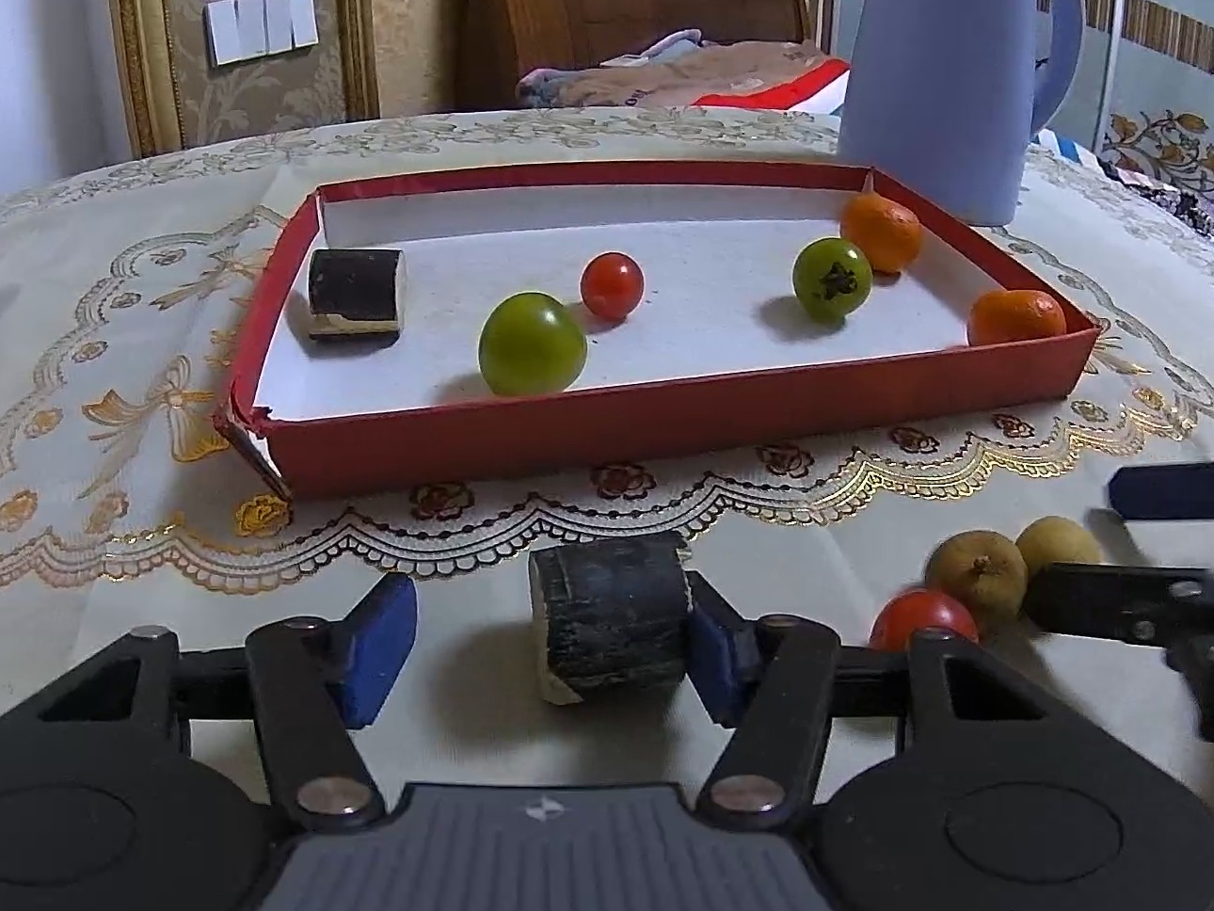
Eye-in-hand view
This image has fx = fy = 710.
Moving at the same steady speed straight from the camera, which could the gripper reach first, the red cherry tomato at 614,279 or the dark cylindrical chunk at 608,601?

the dark cylindrical chunk

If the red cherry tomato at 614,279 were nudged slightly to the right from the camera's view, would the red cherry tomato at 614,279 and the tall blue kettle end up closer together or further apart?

closer together

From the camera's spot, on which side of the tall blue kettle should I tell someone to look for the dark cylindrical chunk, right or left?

left

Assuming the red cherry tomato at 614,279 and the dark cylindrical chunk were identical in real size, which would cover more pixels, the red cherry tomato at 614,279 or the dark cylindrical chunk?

the dark cylindrical chunk

